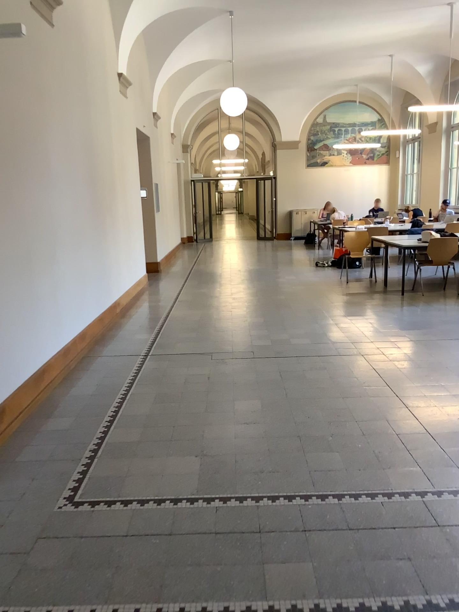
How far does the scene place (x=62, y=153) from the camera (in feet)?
15.3

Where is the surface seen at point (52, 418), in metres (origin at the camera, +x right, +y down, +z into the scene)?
(-1.22, 0.82, 3.51)

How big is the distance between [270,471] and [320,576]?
0.80m

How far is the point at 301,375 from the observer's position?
4.20 meters

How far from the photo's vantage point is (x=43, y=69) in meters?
4.19

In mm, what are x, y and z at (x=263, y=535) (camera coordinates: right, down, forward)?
(152, 1041, 2232)

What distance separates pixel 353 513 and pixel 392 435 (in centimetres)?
89

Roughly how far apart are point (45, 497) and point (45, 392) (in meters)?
1.44

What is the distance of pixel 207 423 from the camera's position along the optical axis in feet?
11.1

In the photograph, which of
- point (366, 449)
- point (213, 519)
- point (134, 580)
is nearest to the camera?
point (134, 580)

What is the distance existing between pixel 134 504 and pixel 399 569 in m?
1.24

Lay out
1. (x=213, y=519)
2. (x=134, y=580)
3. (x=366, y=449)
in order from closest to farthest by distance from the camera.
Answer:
(x=134, y=580)
(x=213, y=519)
(x=366, y=449)

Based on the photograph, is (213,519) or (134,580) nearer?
(134,580)

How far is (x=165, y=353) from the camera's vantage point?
4.91 metres

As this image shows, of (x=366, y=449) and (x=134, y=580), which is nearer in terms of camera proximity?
(x=134, y=580)

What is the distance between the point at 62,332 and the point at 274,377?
1895 mm

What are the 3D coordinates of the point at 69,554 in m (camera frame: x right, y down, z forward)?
(-0.68, 1.09, 2.15)

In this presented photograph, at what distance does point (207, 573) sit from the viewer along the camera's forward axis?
79.5 inches

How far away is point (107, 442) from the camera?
10.3 feet

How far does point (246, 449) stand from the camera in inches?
118

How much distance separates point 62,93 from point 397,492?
14.2ft

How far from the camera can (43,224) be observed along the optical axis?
404 cm
